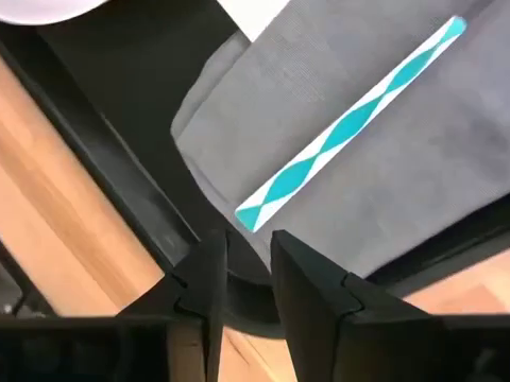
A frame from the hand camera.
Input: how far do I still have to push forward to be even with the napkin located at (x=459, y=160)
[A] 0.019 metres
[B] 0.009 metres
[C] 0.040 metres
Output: [C] 0.040 metres
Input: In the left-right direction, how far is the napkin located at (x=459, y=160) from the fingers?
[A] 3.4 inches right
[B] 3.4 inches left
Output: [A] 3.4 inches right
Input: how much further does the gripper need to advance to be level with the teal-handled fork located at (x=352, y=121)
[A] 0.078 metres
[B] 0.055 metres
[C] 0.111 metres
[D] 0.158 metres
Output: [B] 0.055 metres
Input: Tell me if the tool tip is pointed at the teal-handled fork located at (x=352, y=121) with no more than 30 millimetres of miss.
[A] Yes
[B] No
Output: [B] No
